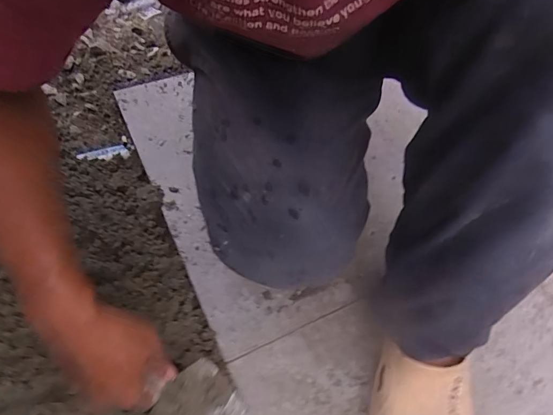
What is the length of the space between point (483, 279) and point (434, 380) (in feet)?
0.522

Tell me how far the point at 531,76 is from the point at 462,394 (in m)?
0.350

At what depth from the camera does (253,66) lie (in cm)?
37.3

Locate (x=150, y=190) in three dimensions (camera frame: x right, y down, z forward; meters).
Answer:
(-0.203, -0.027, 0.661)

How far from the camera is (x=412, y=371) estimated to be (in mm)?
431

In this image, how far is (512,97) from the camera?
0.245 m

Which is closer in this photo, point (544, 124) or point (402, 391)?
point (544, 124)

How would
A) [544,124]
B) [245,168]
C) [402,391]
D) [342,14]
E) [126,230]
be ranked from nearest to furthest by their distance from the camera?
[544,124] < [342,14] < [245,168] < [402,391] < [126,230]

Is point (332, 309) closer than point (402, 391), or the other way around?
point (402, 391)

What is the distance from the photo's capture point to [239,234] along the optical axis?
384 mm

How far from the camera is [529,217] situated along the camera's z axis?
0.923 feet

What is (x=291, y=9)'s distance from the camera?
261 mm

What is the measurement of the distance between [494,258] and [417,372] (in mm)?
179

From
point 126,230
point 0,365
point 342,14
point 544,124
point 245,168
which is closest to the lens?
point 544,124

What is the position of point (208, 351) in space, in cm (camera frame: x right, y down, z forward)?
(-8.7, 18.3, 52.0)

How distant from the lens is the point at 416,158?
1.108ft

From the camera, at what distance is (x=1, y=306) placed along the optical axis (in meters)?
0.504

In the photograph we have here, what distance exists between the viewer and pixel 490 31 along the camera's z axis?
0.238 m

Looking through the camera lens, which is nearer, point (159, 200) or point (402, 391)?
point (402, 391)

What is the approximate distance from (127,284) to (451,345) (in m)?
0.408

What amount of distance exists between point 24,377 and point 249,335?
0.267 metres

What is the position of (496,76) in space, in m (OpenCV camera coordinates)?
(0.132, -0.078, 0.246)

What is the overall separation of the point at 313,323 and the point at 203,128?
290mm
